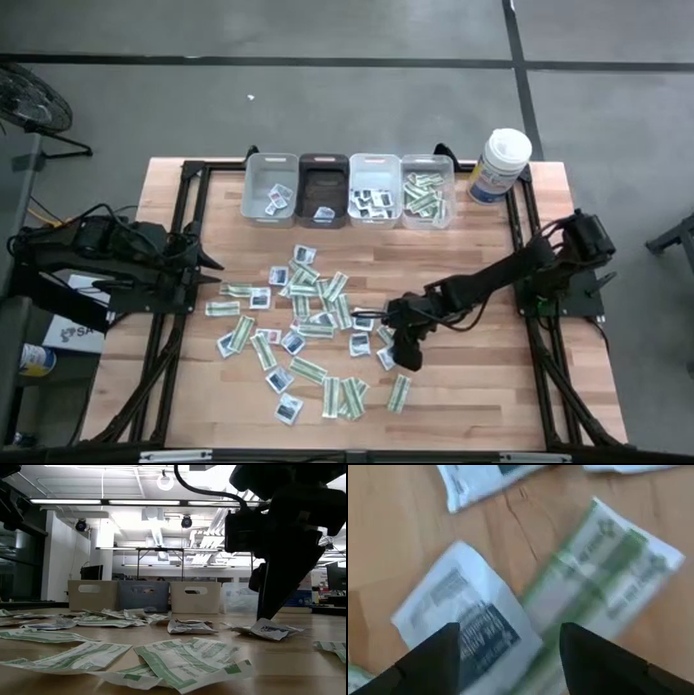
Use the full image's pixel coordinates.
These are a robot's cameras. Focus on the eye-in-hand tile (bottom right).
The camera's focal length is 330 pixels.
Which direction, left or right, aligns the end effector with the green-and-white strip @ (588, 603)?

Right.

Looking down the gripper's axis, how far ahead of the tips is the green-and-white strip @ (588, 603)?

6 mm.

